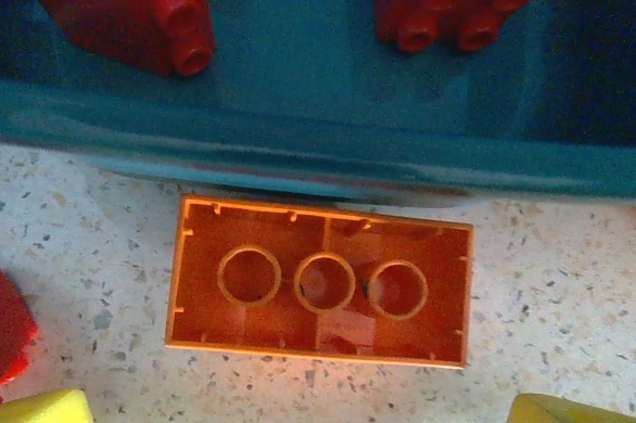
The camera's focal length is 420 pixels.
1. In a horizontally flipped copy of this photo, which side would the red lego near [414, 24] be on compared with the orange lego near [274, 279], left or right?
Left.
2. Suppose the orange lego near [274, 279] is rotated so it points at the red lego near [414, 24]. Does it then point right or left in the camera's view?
Right.
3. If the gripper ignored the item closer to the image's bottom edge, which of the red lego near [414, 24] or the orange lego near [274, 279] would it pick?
The red lego.
